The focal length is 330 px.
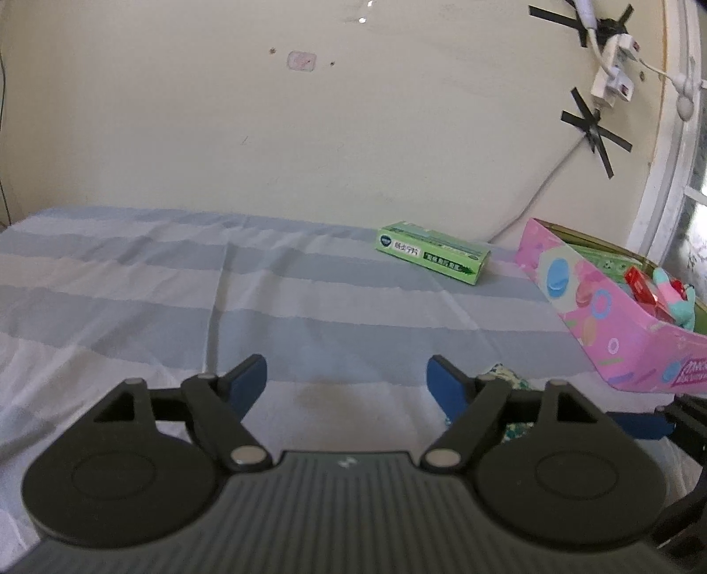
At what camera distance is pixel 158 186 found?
15.89 inches

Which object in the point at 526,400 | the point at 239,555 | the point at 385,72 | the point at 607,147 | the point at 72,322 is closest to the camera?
the point at 239,555

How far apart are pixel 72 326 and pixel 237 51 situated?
0.369 meters

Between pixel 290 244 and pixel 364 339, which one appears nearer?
pixel 364 339

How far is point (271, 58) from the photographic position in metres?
0.341

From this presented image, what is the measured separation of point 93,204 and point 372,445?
525 mm

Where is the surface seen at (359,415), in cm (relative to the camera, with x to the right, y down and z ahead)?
(0.6, 7.4, 17.8)

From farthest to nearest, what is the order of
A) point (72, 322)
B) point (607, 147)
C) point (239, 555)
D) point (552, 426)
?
point (607, 147), point (72, 322), point (552, 426), point (239, 555)

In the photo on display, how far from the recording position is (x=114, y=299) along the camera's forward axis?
220 millimetres

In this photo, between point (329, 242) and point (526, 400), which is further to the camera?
point (329, 242)

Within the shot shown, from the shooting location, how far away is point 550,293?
1.155 ft

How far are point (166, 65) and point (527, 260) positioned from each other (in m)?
0.577

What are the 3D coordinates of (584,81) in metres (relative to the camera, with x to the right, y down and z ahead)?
(0.418, -0.362, 0.381)

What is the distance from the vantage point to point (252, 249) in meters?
0.344

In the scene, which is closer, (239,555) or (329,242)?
(239,555)

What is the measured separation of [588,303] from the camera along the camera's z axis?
268 mm

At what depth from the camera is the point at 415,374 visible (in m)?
0.215

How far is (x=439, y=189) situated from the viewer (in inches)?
18.31

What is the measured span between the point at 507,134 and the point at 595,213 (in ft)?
0.947

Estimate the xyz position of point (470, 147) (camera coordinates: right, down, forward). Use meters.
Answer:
(0.182, -0.206, 0.436)

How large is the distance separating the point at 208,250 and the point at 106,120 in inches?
11.23

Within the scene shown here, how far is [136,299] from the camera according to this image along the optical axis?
0.228m

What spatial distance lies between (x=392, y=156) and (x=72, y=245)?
0.433m
